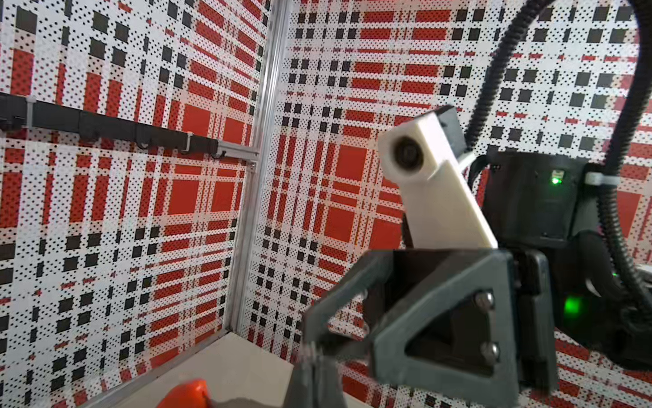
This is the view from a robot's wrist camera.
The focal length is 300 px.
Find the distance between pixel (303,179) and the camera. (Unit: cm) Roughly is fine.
Roughly 77 centimetres

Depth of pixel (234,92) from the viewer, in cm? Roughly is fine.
Roughly 69 centimetres

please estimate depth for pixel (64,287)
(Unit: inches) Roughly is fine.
Roughly 18 inches

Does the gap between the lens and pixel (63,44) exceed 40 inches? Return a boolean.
False

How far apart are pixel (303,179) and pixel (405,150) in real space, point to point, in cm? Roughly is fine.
Roughly 60 centimetres

